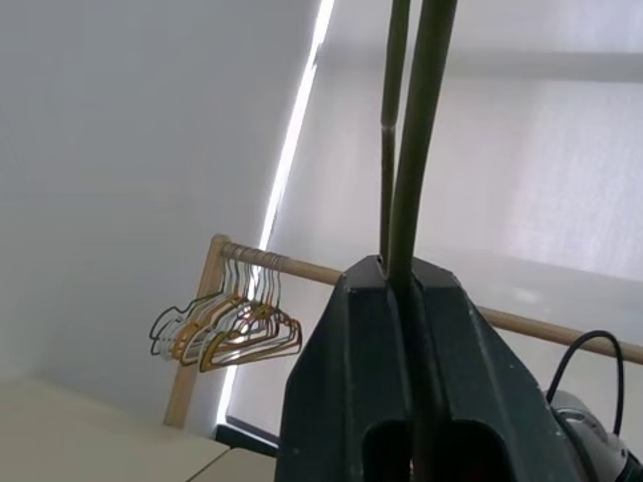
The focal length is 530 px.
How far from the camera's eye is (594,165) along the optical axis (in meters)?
1.25

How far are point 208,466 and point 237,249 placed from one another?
0.35m

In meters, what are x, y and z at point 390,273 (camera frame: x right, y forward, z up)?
(0.011, 0.080, -0.005)

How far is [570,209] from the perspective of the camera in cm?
125.8

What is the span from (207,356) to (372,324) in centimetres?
76.7

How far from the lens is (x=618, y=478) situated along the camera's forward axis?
336mm

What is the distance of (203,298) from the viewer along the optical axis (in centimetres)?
89.4

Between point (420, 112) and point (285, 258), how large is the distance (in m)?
0.84

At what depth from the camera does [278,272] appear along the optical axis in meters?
0.91

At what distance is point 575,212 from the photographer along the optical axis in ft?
4.11

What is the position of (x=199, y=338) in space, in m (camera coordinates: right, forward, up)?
(-0.190, 0.818, -0.152)

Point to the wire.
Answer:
[426, 97]

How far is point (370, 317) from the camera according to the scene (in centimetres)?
7.1

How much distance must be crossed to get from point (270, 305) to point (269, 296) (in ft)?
0.06

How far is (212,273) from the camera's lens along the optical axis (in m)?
0.93
